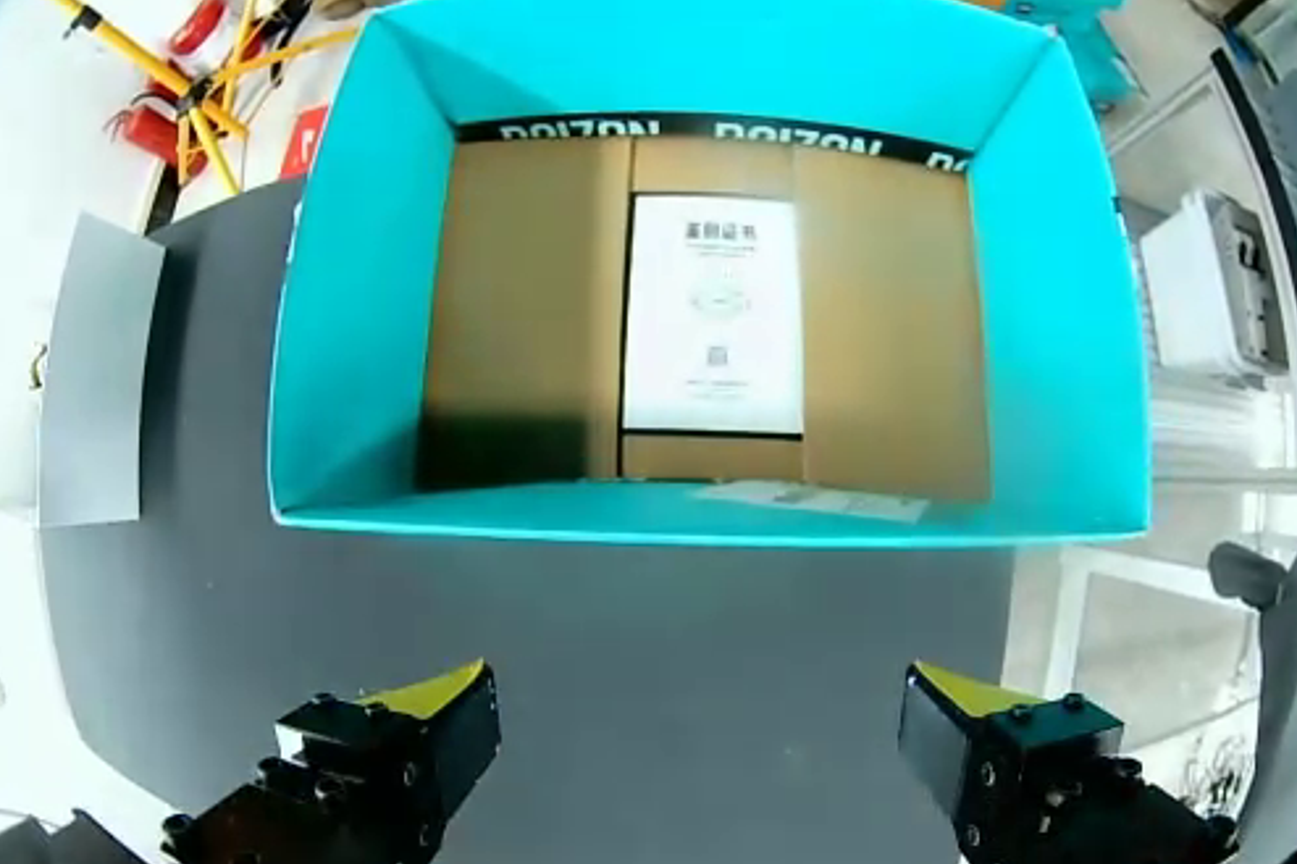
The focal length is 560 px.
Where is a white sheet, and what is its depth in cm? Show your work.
Pixel: (715, 313)
Opposite edges: (626, 316), (799, 316)
Apparent size = 799 − 626 = 173 px
Physical size ≈ 11.2 cm
Depth = focal length × physical size / apparent size = 560 × 11.2 / 173 = 36.3 cm
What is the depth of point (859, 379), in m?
0.35
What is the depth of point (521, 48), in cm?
24.2
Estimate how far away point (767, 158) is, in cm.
34.2
